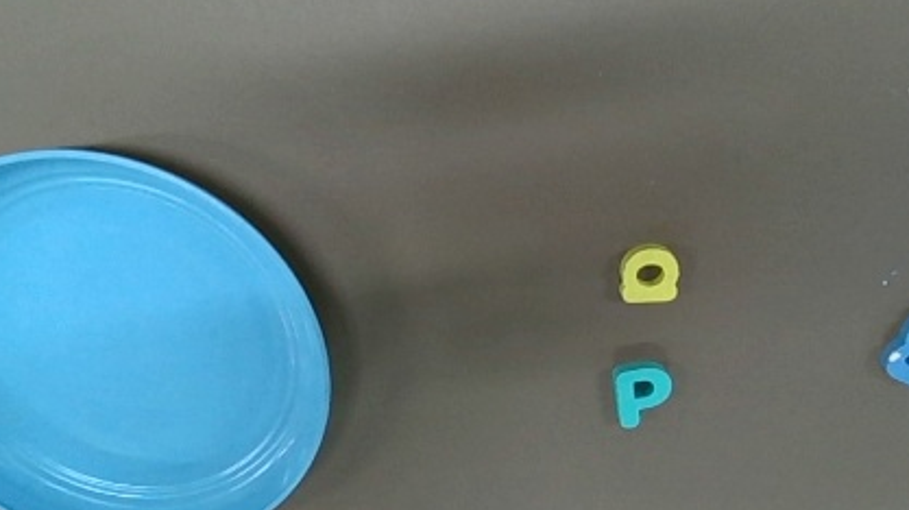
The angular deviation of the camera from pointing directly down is 21°.
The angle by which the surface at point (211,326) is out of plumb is 87°.
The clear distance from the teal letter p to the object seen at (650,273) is 0.031 meters.
